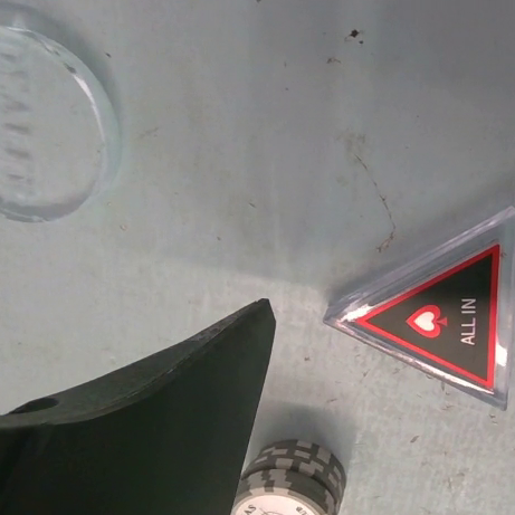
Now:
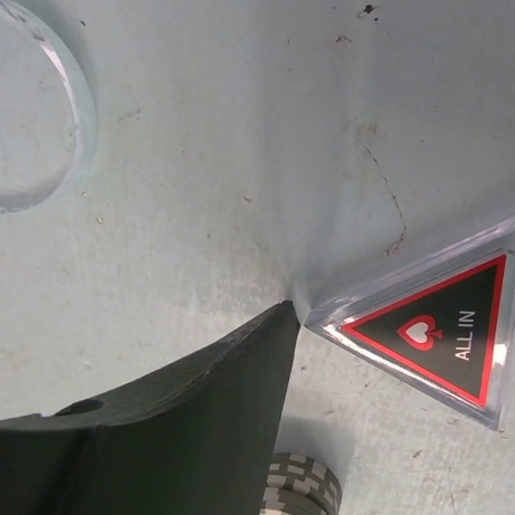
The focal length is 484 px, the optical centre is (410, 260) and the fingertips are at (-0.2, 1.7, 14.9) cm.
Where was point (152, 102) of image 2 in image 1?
[168, 121]
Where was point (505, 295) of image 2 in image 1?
[502, 282]
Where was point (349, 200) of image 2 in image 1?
[342, 203]
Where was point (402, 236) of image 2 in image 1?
[392, 234]
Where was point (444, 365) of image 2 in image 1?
[451, 351]
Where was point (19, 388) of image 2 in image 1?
[52, 381]
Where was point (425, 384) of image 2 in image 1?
[431, 370]
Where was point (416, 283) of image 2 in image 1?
[421, 276]
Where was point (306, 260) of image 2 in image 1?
[306, 259]
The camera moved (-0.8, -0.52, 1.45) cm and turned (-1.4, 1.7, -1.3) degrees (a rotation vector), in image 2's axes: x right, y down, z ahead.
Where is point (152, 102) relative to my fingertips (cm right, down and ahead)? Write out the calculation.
In image 1: (168, 121)
Lens distortion: small
Without the rotation = (168, 121) rotated by (1.4, -1.7, 1.3) degrees = (151, 100)
Disparity in y = 100 − 102 = -2 px, too small to triangulate
Estimated depth ≈ 13.0 cm
Right of the camera = (x − centre x) × depth ÷ focal length = (152 − 410) × 13.0 ÷ 484 = -6.9 cm
Down from the camera = (y − centre y) × depth ÷ focal length = (102 − 260) × 13.0 ÷ 484 = -4.2 cm
Offset = (right, down, depth) − fingertips = (-6.9, -4.2, 13.0) − (-0.2, 1.7, 14.9) = (-6.7, -5.9, -1.9) cm
Would the fingertips close on that exact spot? no
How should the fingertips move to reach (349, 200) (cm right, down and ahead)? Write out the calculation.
In image 1: (342, 203)
Lens distortion: small
Without the rotation = (342, 203) rotated by (1.4, -1.7, 1.3) degrees = (329, 189)
Disparity in x = 329 − 349 = -20 px
Pixels from centre = 329 − 410 = -81 px
Depth = (focal length × move right − pixels from centre × move ahead) ÷ disparity = (484 × (-0.8) − (-81) × 1.45) ÷ (-20) = (-387.2 − (-117.45)) ÷ (-20) = -269.75 ÷ (-20) = 13.5 cm
Right of the camera = (x − centre x) × depth ÷ focal length = (349 − 410) × 13.5 ÷ 484 = -1.7 cm
Down from the camera = (y − centre y) × depth ÷ focal length = (200 − 260) × 13.5 ÷ 484 = -1.7 cm
Offset = (right, down, depth) − fingertips = (-1.7, -1.7, 13.5) − (-0.2, 1.7, 14.9) = (-1.5, -3.4, -1.4) cm
Would the fingertips close on that exact spot? no
